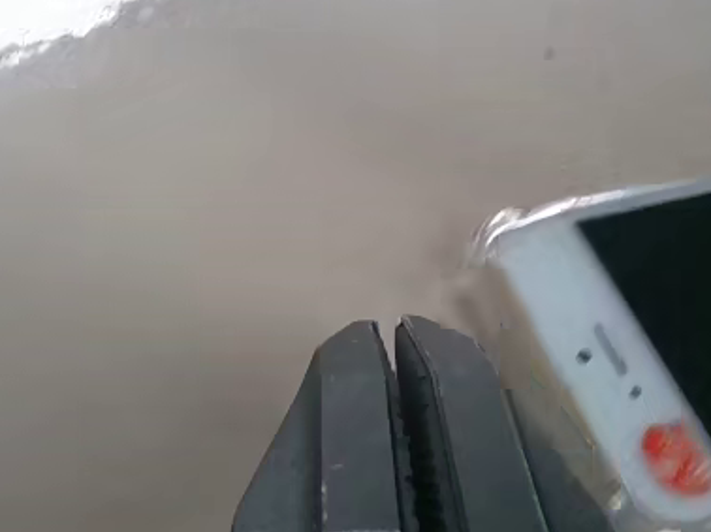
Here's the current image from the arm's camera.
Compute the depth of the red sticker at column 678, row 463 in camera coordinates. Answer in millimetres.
113 millimetres
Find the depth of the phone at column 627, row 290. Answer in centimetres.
13.1 centimetres
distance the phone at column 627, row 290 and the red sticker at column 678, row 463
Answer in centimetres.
3.2 centimetres
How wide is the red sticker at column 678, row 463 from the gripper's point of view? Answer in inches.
0.5 inches
